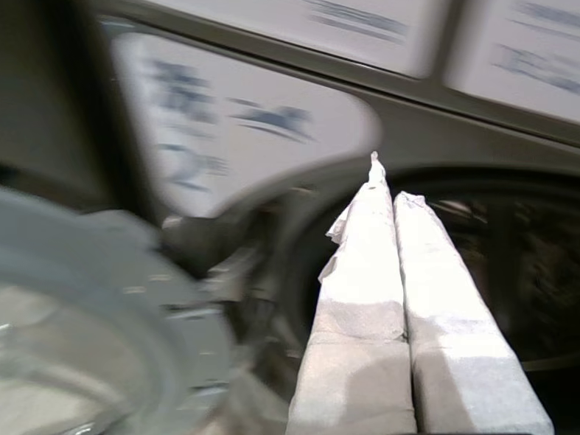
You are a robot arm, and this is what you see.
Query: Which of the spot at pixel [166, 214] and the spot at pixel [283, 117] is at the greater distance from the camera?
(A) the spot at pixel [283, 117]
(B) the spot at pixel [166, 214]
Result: B
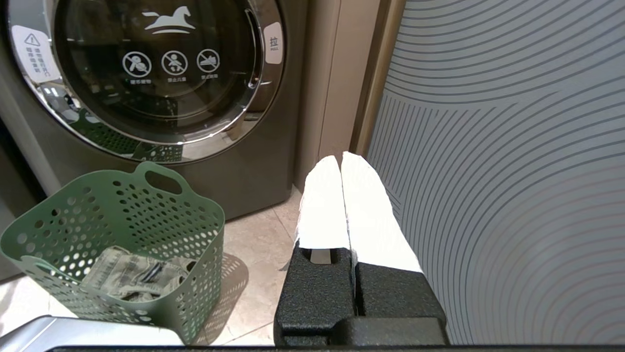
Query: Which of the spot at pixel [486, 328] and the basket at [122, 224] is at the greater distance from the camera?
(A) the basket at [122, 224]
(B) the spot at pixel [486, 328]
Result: A
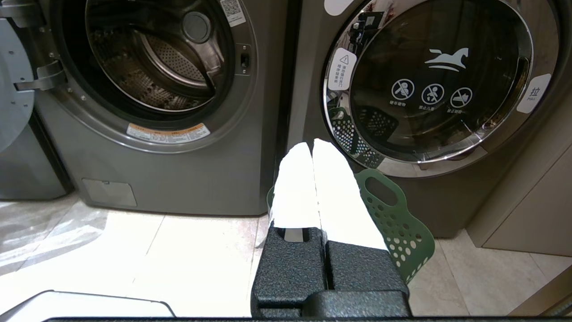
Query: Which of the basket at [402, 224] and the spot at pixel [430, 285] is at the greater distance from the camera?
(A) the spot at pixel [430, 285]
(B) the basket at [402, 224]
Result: A
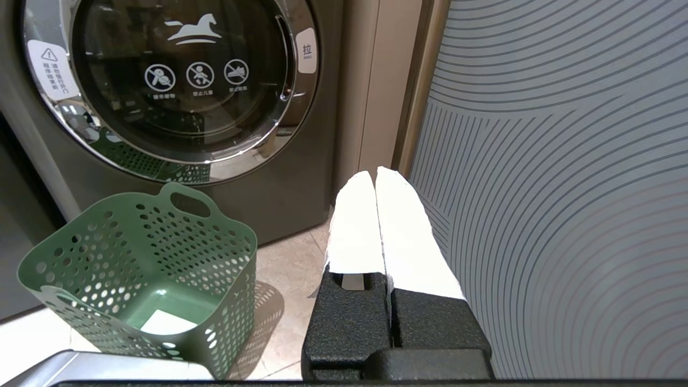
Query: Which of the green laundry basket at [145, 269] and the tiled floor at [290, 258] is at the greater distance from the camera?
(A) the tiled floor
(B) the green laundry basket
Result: A
